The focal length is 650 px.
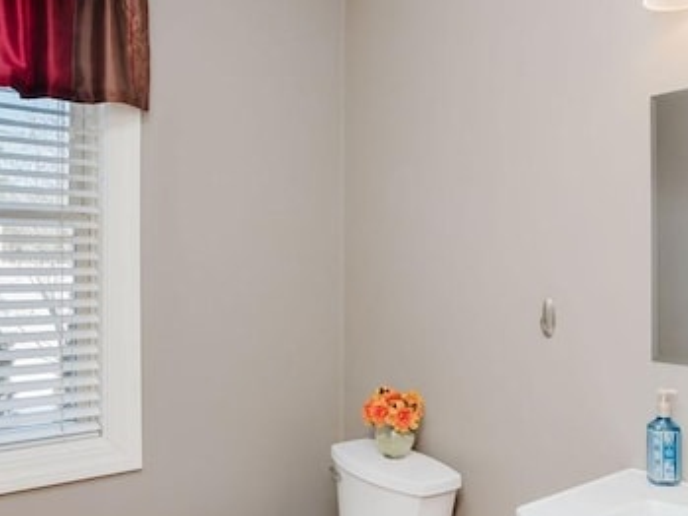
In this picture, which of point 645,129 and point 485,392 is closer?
point 645,129

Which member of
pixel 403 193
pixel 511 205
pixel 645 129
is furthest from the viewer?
pixel 403 193

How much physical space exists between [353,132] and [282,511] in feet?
4.66

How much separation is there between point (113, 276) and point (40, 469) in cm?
59

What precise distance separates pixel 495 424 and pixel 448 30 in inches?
48.7

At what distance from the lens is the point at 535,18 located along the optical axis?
183 cm

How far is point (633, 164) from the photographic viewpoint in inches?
63.2

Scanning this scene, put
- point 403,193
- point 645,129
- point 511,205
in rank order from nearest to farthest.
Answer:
1. point 645,129
2. point 511,205
3. point 403,193

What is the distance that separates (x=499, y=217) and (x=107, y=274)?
1.20m

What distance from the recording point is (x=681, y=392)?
59.4 inches

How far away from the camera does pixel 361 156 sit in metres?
2.44

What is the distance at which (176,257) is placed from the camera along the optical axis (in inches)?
83.2

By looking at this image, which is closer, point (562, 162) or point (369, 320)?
point (562, 162)

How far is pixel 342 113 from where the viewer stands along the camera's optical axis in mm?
2526

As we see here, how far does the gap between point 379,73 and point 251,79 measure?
1.52 feet

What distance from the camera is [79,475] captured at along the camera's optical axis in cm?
191

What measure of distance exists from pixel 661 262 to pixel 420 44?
1.09 m

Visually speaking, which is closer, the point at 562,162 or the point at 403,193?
the point at 562,162

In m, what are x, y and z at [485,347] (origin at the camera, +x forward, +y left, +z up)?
(1.96, -0.43, -0.27)

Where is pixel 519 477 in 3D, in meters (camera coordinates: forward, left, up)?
(1.85, -0.50, -0.62)

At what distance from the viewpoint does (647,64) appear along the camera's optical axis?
1583 millimetres

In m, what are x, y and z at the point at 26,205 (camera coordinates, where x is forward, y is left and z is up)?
(1.87, 0.92, 0.15)

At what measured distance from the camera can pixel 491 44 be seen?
6.41ft
